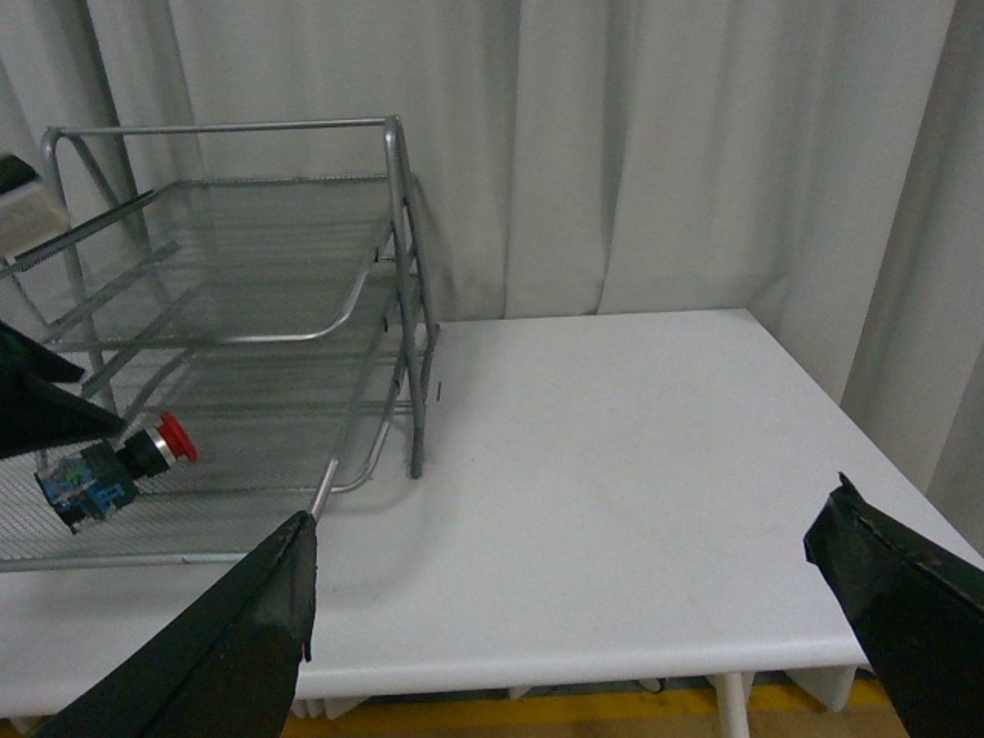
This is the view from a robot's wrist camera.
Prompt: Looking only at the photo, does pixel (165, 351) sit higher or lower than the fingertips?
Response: Higher.

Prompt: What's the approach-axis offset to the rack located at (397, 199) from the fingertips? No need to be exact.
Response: Approximately 42 cm.

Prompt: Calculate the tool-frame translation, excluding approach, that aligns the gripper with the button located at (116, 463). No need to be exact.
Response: Left: 23 cm and down: 15 cm.

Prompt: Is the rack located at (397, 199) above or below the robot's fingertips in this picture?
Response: Above.

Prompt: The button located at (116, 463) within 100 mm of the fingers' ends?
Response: No.

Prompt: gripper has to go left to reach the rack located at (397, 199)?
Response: Yes.

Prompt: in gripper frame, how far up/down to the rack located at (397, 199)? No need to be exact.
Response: Down: 5 cm.

